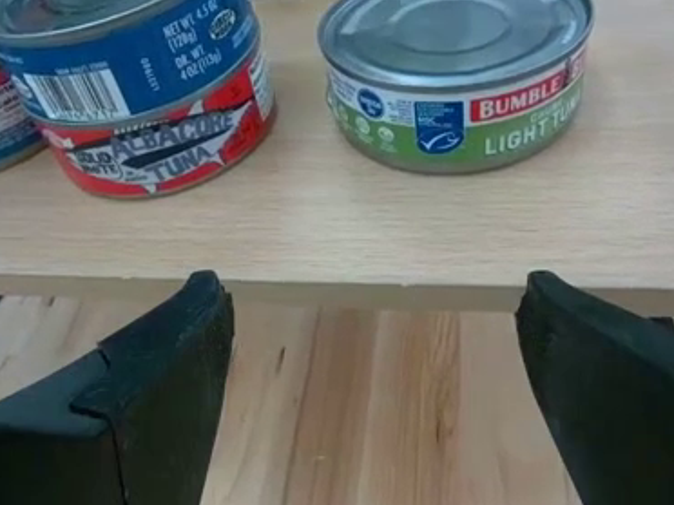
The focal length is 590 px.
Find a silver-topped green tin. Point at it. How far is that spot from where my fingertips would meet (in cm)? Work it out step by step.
Where the fingertips would meet: at (373, 303), depth: about 11.0 cm
Silver-topped green tin: at (461, 60), depth: about 16.5 cm
Ahead = object depth - fingertip depth = 16.5 - 11.0 = 5.5 cm
Right of the fingertips: about 3.0 cm
Down from the fingertips: about -5.8 cm
Distance = sqrt(ahead^2 + right^2 + down^2) = sqrt(5.5^2 + 3.0^2 + (-5.8)^2) = 8.5 cm
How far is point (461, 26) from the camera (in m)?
0.180
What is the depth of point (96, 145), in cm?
18.0
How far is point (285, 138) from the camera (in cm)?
20.8
